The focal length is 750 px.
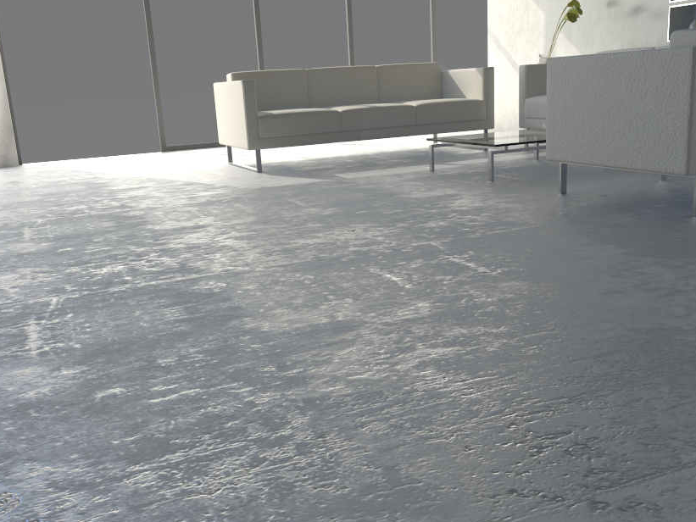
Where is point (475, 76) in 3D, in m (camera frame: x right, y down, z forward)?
(0.93, -1.35, 5.56)

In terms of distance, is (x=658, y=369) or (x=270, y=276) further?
(x=270, y=276)

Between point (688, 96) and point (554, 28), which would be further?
point (554, 28)

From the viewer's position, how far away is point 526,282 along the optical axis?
1995 mm

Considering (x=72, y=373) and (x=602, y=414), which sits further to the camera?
(x=72, y=373)

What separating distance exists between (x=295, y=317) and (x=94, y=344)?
1.52ft

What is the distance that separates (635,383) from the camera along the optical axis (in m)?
1.32

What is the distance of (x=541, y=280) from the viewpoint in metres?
2.01

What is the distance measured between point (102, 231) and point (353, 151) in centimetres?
327

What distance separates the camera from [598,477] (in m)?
1.02

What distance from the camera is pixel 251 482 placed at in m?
1.05

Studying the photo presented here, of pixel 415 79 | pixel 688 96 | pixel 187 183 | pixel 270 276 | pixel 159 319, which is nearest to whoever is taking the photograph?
pixel 159 319

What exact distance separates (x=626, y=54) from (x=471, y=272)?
128cm

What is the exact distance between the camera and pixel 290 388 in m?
1.38

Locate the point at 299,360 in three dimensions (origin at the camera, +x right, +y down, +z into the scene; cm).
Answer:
(-10, 20, 152)

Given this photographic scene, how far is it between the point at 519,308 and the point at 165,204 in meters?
2.43

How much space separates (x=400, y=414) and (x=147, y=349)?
0.66 meters

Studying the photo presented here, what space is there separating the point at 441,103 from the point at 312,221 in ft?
8.52

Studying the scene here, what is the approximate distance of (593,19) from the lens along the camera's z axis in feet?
19.0

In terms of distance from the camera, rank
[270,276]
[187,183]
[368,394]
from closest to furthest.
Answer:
[368,394], [270,276], [187,183]

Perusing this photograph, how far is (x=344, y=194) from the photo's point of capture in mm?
3768

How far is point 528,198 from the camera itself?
10.9ft

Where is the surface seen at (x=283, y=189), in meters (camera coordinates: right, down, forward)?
(-0.35, -0.39, 4.08)
